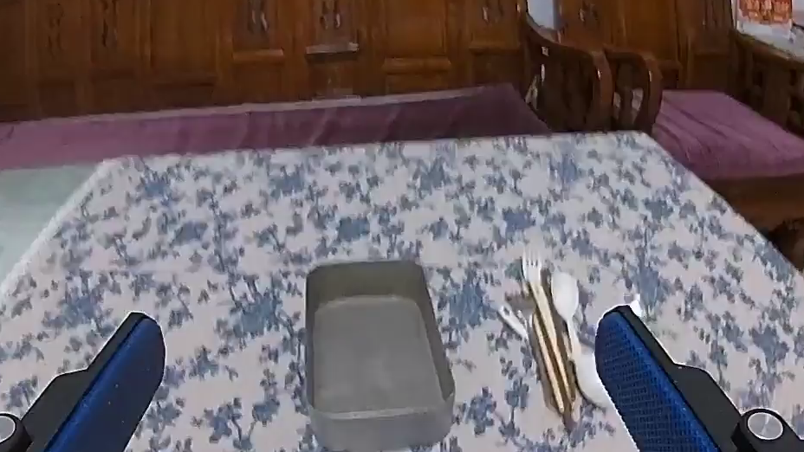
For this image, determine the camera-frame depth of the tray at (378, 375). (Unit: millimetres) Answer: 484 millimetres
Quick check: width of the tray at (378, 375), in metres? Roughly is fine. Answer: 0.14 metres
